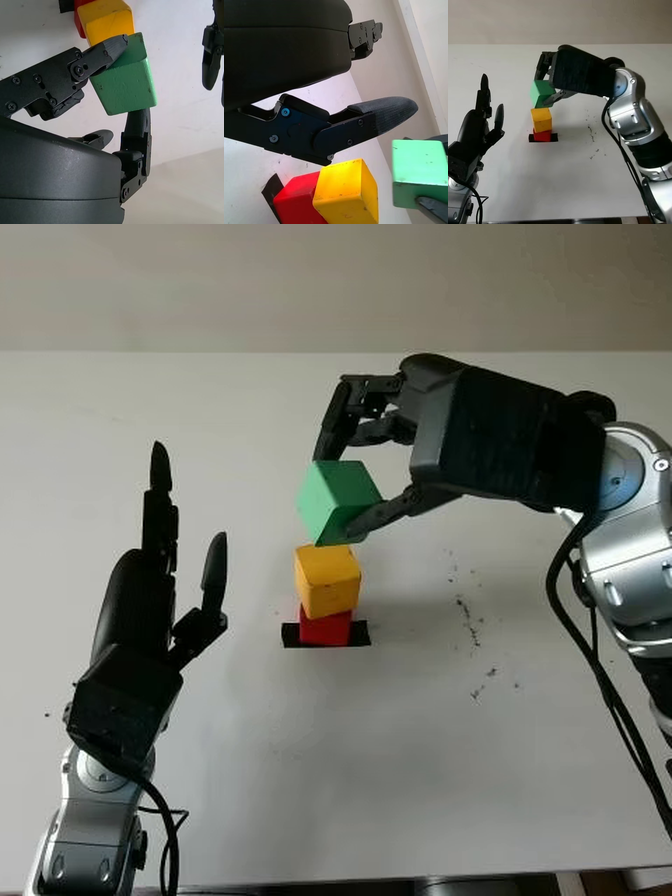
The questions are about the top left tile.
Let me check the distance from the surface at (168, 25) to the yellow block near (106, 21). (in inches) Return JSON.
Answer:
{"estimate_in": 6.4}
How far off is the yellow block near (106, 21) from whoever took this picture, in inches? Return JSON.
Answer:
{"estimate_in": 6.7}
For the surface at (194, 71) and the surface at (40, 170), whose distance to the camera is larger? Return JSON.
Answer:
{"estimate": "surface at (194, 71)"}
